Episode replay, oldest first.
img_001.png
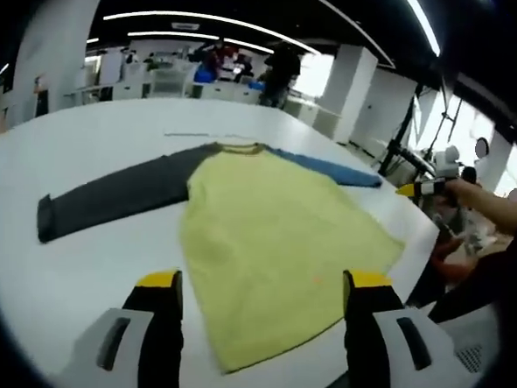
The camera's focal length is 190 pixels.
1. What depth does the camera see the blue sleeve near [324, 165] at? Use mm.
510 mm
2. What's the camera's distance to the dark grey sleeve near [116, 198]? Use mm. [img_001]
218 mm
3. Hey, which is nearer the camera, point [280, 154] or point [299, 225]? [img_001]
point [299, 225]
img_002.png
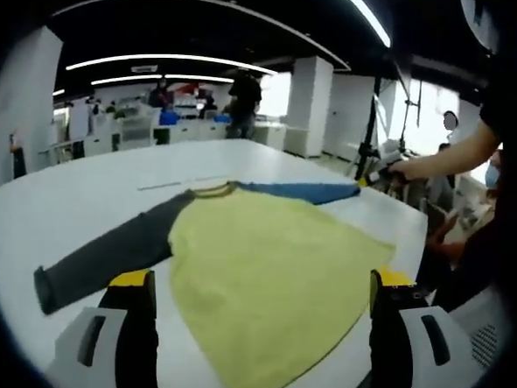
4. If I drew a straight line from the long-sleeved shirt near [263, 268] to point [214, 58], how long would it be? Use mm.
5692 mm
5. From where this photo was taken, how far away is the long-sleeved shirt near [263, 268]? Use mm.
250 mm
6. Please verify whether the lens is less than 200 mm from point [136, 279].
yes
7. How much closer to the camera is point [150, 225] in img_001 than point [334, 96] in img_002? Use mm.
4273 mm
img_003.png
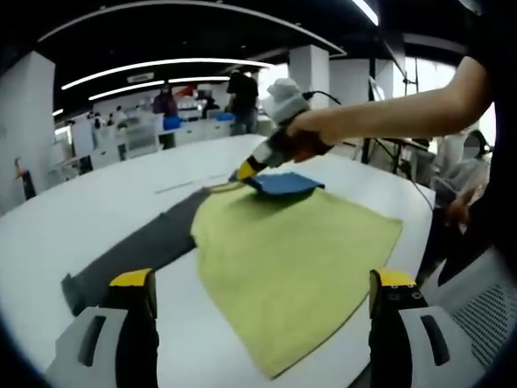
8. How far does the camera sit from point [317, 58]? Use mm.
3518 mm
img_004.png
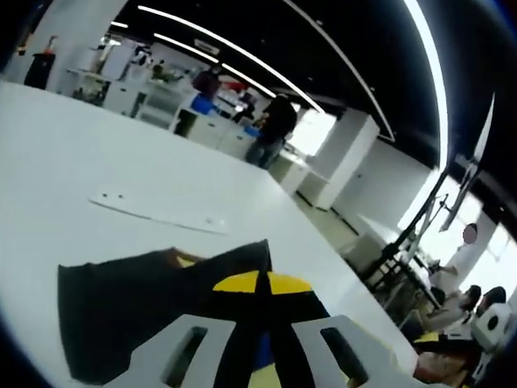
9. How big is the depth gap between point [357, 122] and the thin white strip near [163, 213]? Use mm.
3442 mm
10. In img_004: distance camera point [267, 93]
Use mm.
5612 mm
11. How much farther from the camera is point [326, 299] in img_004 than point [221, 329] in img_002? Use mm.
197 mm
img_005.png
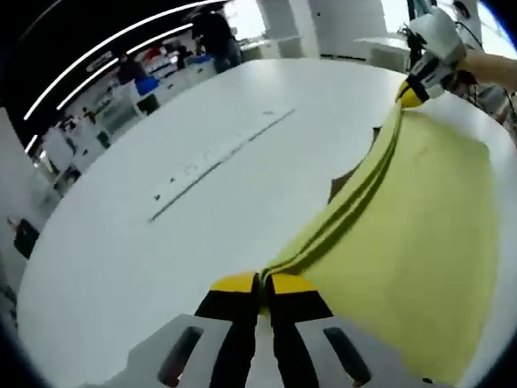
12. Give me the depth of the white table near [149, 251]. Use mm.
177 mm
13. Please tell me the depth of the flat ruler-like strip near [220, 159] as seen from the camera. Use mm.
251 mm
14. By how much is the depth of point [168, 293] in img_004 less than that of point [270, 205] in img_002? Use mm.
224 mm
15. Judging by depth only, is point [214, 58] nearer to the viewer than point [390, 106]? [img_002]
no
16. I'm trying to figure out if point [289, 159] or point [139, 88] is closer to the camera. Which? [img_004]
point [139, 88]
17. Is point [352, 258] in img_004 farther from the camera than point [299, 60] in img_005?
yes
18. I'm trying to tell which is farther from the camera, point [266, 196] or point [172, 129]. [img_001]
point [172, 129]
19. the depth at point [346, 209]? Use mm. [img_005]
138 mm
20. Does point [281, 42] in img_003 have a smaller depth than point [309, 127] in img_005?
no
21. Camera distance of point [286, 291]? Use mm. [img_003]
208 mm
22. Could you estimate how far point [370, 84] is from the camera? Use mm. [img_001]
3824 mm
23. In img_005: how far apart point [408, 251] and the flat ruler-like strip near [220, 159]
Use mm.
242 mm
